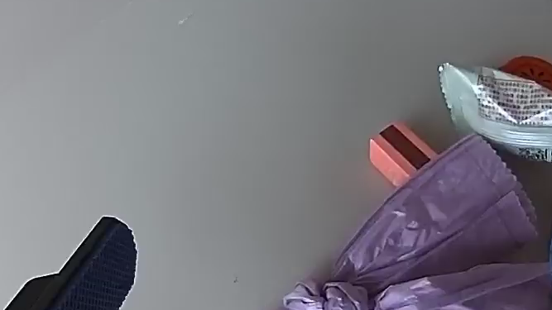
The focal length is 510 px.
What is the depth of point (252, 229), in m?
0.22
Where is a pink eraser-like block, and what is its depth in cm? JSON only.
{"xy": [396, 150], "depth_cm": 22.9}
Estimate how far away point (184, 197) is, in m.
0.23
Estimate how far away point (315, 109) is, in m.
0.27
